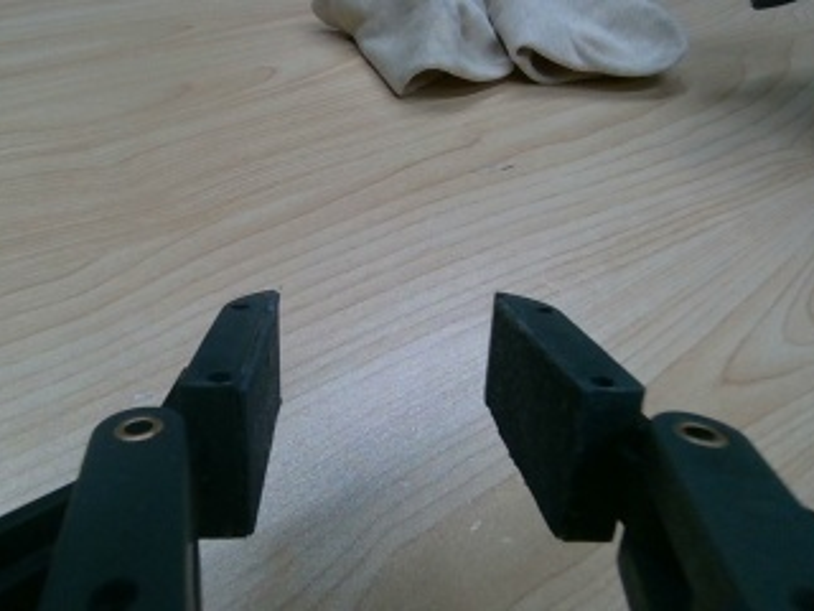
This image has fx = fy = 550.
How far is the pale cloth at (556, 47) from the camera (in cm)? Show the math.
True span: about 15.7 cm
Endpoints: (359, 47), (685, 47)
Apparent span = 685 - 359 = 326 px
Depth = focal length * true span / apparent span = 550 * 15.7 / 326 = 26.5 cm
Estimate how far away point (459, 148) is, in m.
0.228
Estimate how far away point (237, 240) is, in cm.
18.5
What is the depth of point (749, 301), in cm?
17.8
